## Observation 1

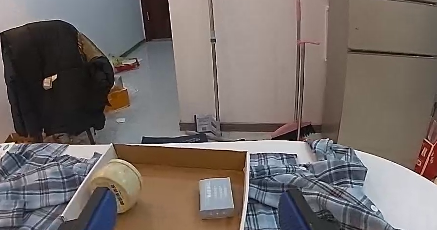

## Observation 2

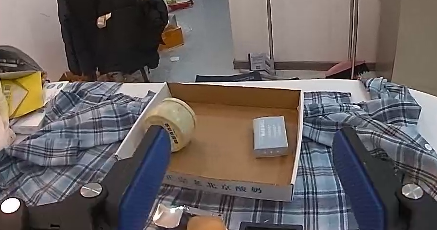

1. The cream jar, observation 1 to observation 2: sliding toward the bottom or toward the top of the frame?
Toward the top.
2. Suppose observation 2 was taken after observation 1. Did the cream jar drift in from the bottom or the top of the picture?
The bottom.
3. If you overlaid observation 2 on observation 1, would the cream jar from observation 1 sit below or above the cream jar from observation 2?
Below.
